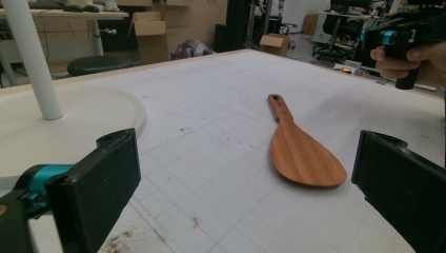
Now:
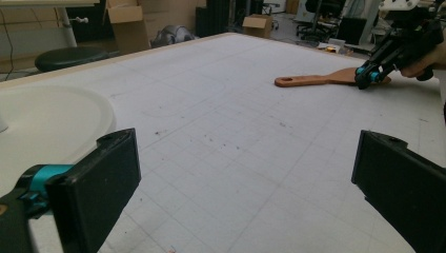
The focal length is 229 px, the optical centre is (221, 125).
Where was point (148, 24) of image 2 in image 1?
[170, 38]
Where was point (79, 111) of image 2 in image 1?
[117, 107]
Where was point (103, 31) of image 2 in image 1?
[127, 42]
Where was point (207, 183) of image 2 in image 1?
[224, 171]
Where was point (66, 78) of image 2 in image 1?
[103, 80]
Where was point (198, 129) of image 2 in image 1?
[217, 129]
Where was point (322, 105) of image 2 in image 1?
[329, 118]
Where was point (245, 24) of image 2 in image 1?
[262, 42]
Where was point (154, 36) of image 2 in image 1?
[174, 49]
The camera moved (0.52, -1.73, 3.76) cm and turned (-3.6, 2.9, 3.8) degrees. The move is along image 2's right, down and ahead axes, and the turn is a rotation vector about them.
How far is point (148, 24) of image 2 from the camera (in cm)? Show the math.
Match in image 1: (170, 38)
Lens distortion: small
With the camera's turn undone = (170, 38) rotated by (3.6, -2.9, -3.8) degrees = (150, 24)
Shift in x = 150 - 148 = 2 px, too small to triangulate
Estimated depth: about 251.5 cm
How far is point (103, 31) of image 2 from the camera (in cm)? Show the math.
Match in image 1: (127, 42)
Lens distortion: small
With the camera's turn undone = (127, 42) rotated by (3.6, -2.9, -3.8) degrees = (105, 30)
Shift in x = 105 - 103 = 2 px, too small to triangulate
Estimated depth: about 199.9 cm
